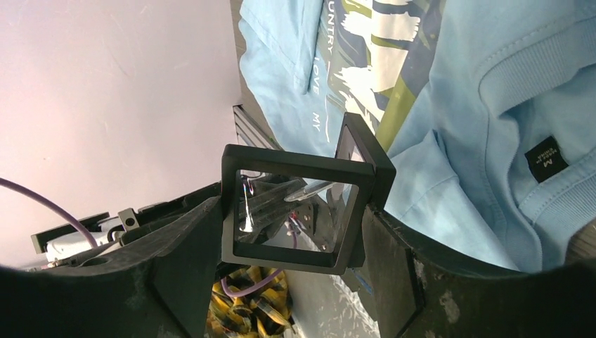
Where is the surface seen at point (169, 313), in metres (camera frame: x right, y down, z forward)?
(-0.034, 0.037, 0.078)

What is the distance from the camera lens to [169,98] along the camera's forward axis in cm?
67.1

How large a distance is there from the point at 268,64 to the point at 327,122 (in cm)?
16.1

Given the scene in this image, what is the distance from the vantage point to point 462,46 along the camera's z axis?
148 millimetres

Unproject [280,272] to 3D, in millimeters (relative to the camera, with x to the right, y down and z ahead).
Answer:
(-49, 252, 750)

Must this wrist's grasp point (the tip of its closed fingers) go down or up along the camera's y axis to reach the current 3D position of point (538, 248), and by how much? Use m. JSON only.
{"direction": "down", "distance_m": 0.024}

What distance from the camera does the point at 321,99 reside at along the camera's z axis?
0.359 m

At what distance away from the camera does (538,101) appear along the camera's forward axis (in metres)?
0.146

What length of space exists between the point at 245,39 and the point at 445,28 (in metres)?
0.414

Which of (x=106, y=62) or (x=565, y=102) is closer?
(x=565, y=102)

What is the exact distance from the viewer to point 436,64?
0.189 m

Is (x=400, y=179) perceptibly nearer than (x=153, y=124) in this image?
Yes

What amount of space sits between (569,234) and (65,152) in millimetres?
784

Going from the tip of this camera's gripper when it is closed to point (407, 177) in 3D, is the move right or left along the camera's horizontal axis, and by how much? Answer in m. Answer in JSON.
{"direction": "right", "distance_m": 0.075}

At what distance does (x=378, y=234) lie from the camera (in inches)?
4.29

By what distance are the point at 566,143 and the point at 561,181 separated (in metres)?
0.019

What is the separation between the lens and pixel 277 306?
0.732 metres

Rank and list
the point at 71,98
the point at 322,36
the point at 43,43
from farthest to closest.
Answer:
the point at 71,98
the point at 43,43
the point at 322,36

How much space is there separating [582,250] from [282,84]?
0.368m

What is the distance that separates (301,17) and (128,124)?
0.497 metres

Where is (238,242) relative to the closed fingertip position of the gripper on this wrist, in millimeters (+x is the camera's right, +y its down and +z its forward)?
(-30, 23, 17)

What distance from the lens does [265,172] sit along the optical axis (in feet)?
0.446

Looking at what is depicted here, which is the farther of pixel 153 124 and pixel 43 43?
pixel 153 124

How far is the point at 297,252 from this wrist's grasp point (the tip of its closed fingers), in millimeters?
35

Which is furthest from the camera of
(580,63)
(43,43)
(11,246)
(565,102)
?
(11,246)

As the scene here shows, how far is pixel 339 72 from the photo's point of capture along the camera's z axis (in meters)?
0.310

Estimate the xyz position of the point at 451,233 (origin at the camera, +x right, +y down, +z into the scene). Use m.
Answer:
(0.089, 0.037, 0.177)
